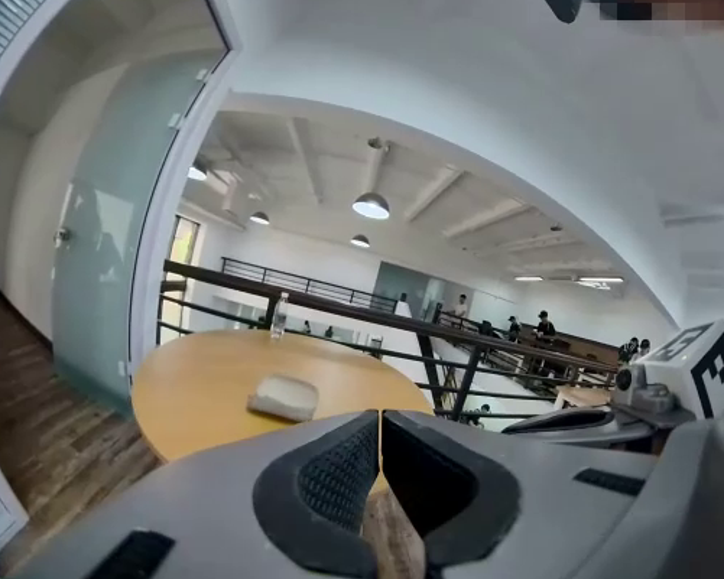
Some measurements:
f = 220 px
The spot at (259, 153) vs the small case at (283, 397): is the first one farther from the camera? yes
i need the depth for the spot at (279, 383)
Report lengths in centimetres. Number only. 56.3
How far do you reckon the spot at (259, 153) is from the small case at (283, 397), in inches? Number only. 215.0
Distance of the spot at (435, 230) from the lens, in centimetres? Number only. 659.0
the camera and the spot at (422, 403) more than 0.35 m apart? yes
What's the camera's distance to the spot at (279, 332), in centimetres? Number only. 105.4
